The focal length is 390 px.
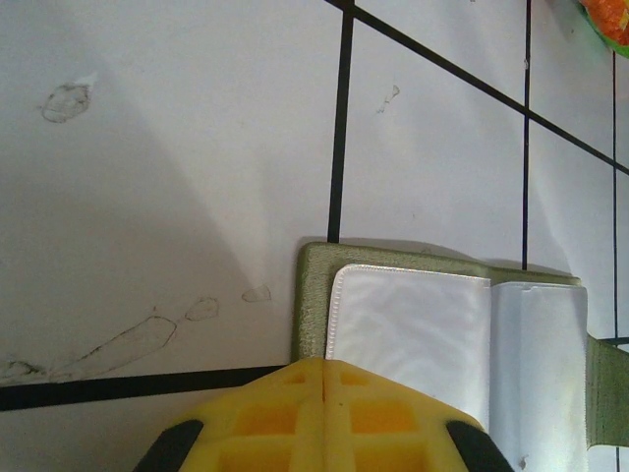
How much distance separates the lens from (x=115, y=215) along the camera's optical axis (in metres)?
0.07

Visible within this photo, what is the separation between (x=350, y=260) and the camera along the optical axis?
10.1cm

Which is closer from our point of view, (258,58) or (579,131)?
(258,58)

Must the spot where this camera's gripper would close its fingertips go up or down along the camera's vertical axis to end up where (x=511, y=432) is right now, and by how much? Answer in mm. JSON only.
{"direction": "down", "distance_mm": 35}

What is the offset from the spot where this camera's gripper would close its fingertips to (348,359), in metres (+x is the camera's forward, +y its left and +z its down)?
(0.005, -0.008, -0.003)

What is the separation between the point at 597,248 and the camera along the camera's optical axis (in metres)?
0.20

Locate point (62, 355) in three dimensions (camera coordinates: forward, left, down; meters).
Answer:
(0.067, 0.044, 0.021)

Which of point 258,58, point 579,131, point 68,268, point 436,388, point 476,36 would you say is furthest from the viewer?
point 579,131

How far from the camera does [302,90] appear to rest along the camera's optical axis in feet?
0.32

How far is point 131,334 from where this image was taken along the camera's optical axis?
74 mm

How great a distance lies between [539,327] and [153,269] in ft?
0.46

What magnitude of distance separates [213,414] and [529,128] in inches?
6.56

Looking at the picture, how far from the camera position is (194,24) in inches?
3.29

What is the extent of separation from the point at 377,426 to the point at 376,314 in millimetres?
35

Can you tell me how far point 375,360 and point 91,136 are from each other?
84 mm

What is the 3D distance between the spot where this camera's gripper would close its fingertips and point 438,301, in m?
0.05

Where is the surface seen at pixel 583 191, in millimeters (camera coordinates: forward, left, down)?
(194, -136, -24)

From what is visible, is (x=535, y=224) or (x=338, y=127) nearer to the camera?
(x=338, y=127)

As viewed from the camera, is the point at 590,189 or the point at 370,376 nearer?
the point at 370,376

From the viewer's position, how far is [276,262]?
0.09 m

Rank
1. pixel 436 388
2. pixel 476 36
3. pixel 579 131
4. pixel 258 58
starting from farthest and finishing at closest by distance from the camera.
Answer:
1. pixel 579 131
2. pixel 476 36
3. pixel 436 388
4. pixel 258 58

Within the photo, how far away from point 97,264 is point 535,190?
167 mm

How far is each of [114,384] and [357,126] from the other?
8.5 cm

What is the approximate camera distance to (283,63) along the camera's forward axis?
0.315 ft

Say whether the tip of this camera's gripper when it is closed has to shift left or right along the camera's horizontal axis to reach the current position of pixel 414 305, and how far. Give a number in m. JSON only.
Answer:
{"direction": "right", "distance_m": 0.028}

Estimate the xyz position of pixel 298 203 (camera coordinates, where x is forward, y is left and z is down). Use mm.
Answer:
(97, 4, -9)

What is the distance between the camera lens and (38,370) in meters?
0.07
